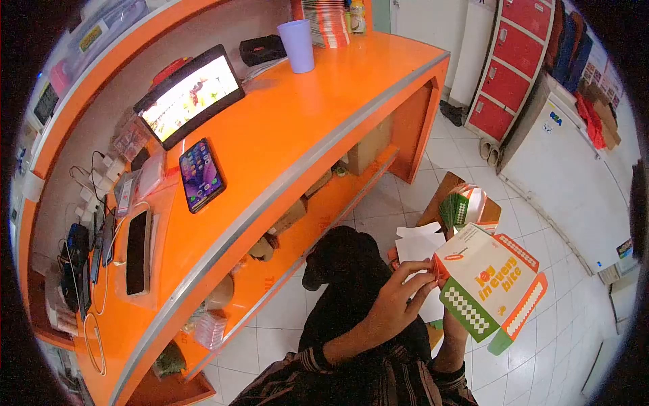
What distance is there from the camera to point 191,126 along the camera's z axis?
404 mm

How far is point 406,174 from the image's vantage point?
1.197 m

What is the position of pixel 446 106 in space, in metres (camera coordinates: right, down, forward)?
(1.127, -1.003, 1.564)

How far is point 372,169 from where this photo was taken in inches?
41.92

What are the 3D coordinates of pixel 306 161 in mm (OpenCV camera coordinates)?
(-33, -76, 310)

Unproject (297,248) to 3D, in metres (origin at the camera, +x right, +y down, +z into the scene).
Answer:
(-0.148, 0.174, 0.971)

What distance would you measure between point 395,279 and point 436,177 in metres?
1.206

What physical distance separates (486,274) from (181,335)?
4.297ft

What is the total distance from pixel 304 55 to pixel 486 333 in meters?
0.643

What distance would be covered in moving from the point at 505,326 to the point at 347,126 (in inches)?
15.34

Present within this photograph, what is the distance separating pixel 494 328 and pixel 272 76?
2.405 ft

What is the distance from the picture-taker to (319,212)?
1.022 m

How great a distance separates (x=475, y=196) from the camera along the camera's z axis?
1.611 ft

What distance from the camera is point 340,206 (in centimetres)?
102.1

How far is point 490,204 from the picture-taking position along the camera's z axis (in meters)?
0.653

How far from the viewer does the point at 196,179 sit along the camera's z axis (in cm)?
31.4

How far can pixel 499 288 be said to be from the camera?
19.2 centimetres
